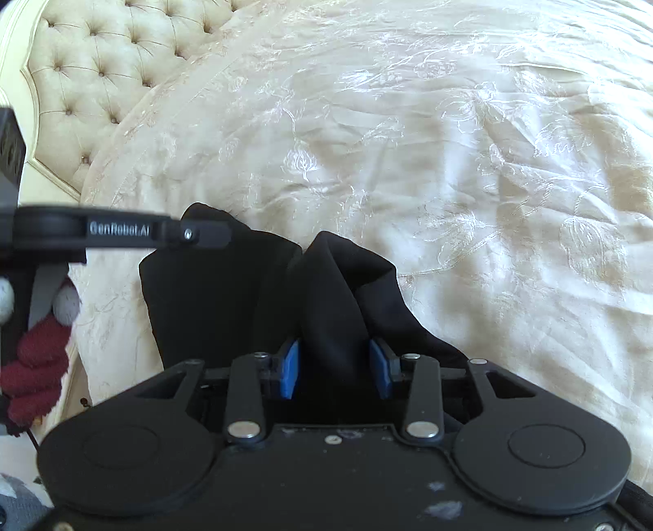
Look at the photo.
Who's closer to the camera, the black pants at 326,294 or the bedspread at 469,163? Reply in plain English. The black pants is closer to the camera.
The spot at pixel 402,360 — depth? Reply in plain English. Its depth is about 0.094 m.
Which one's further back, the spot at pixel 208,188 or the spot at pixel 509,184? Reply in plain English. That would be the spot at pixel 208,188.
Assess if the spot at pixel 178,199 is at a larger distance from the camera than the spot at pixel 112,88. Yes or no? no
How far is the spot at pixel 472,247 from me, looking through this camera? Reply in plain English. 0.193 m or so.
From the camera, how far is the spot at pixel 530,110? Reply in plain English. It's 0.207 m away.
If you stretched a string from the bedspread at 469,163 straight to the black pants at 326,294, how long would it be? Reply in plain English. Around 0.163 m.
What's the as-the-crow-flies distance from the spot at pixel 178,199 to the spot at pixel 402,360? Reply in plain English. Straight line: 0.468 m.
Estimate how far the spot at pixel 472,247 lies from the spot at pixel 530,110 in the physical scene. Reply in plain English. About 0.154 m apart.
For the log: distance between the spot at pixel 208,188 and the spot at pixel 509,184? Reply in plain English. Close to 0.374 m.
